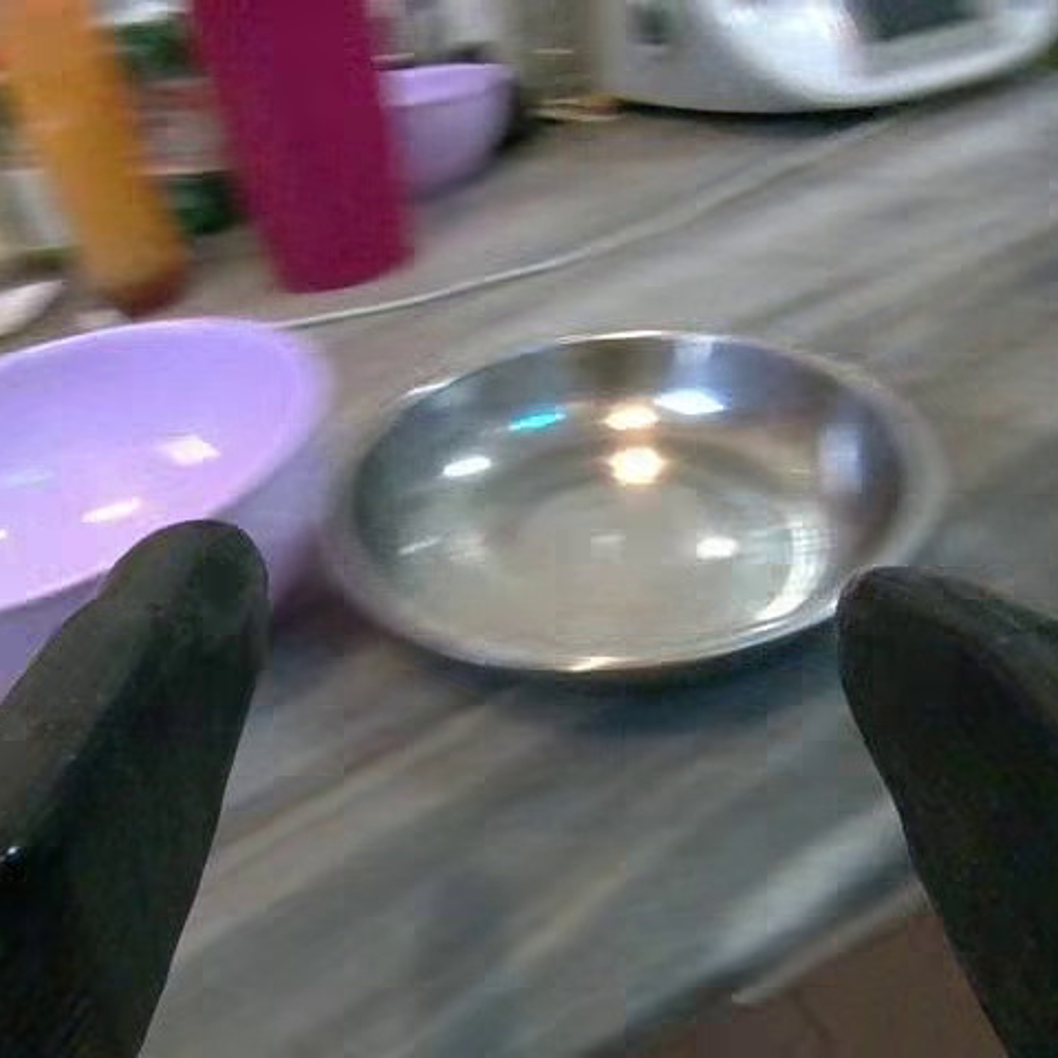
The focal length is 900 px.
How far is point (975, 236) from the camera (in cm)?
40.4
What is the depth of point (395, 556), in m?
0.237
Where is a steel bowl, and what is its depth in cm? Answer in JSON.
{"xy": [620, 505], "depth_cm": 26.7}
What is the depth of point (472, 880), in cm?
17.7
